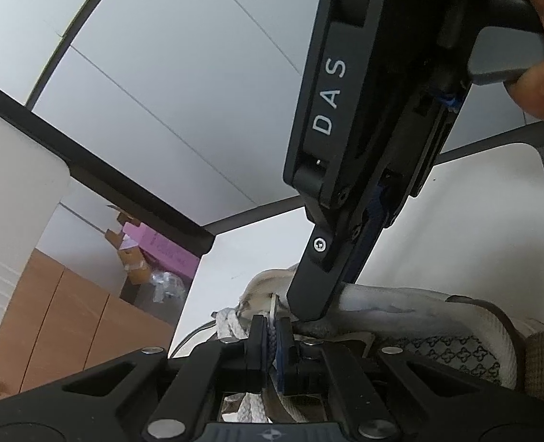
the spot at pixel (29, 183) z-depth:
307 millimeters
the spot at pixel (29, 183)–the spot at pixel (47, 0) distance:
512 millimeters
closest to lens, the spot at pixel (403, 284) or the spot at pixel (283, 28):
The spot at pixel (403, 284)
